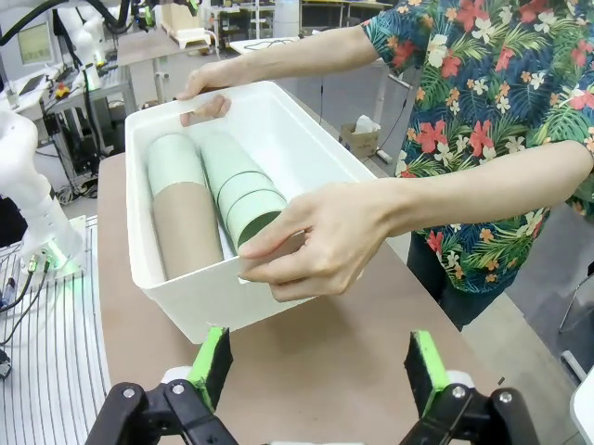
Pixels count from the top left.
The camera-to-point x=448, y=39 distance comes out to 47.3 centimeters.
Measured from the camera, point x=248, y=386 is 48.1 centimeters away.
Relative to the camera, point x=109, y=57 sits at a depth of 238.4 centimeters.
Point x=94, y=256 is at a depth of 83.1 centimeters.
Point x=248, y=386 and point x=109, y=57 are 309.7 centimeters apart.
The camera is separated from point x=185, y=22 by 186.2 centimeters.
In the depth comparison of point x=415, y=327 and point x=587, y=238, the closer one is point x=415, y=327.
